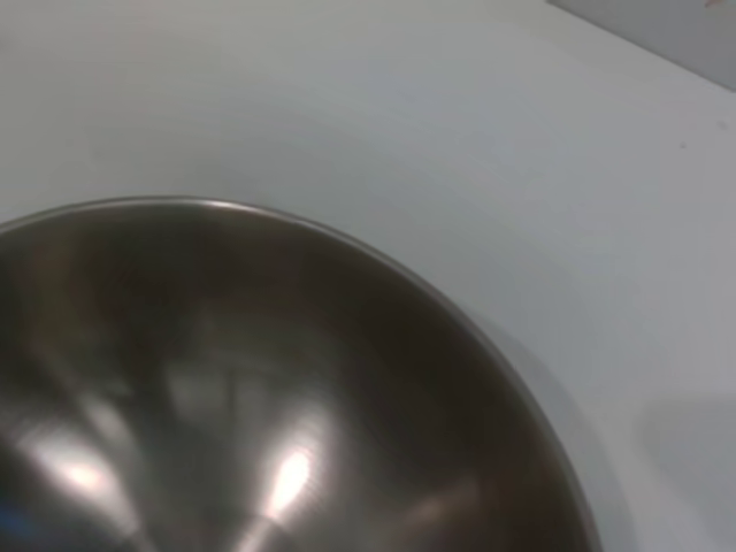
* **the spot at pixel (x=110, y=155) observed depth:** 12.0 in
* **distance camera to the spot at pixel (x=116, y=67):** 12.8 in
* **depth to the spot at pixel (x=699, y=202):** 11.8 in
